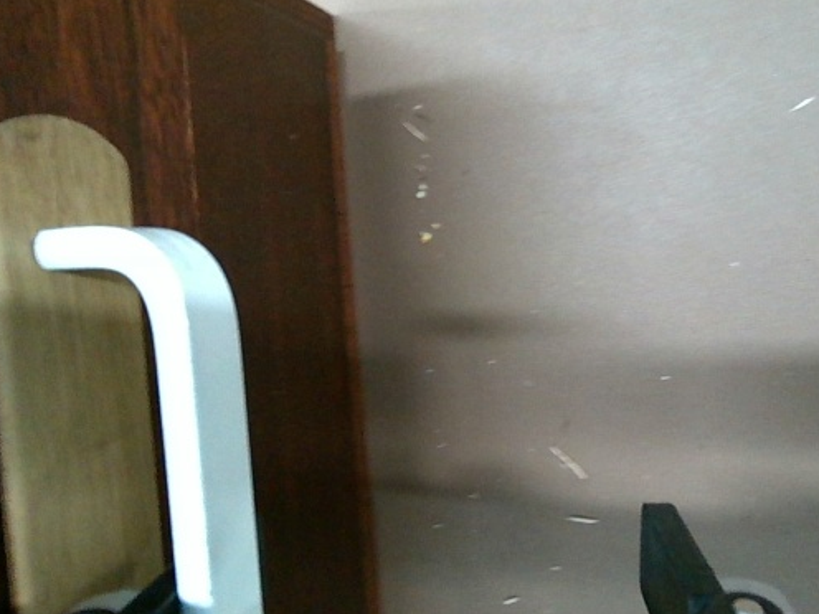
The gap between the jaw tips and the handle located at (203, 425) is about 3.2 in.
